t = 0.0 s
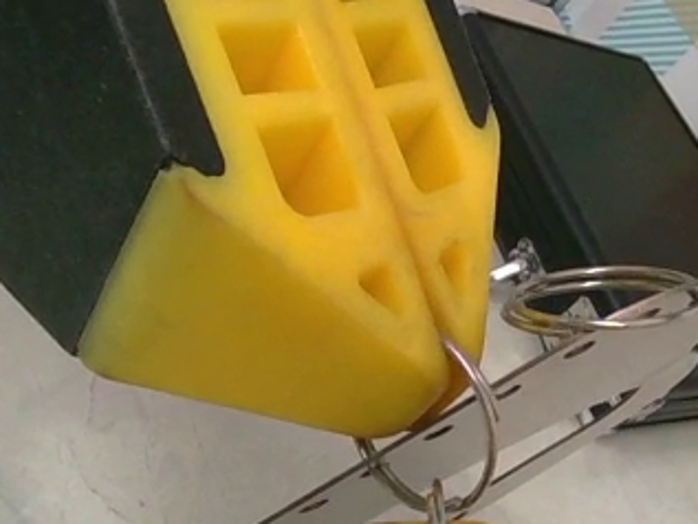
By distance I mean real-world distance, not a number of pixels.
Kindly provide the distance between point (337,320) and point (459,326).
0.7 inches
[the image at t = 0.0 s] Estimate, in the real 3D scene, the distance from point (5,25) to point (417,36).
1.9 inches
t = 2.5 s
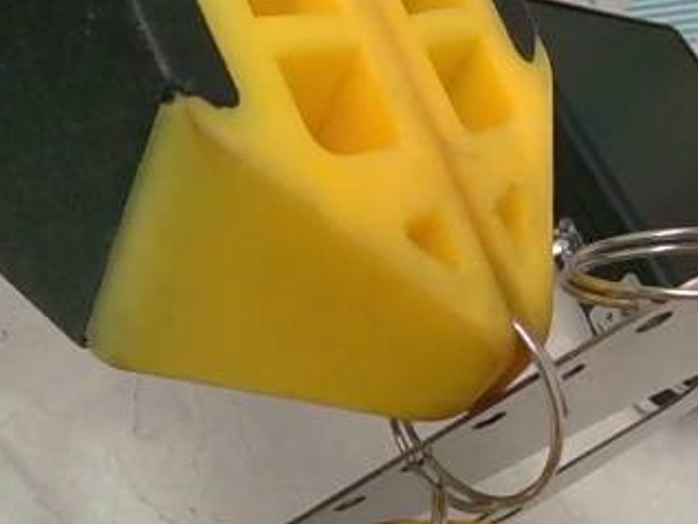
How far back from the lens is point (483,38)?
3.6 inches
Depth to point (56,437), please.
12.8 inches
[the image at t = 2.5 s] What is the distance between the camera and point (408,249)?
2.9 inches
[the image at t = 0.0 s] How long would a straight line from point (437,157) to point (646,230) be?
17.3 inches
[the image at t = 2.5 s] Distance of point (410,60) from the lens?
3.3 inches
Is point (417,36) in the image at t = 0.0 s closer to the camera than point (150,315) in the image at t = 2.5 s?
No
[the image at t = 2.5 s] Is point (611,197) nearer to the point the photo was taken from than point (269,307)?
No
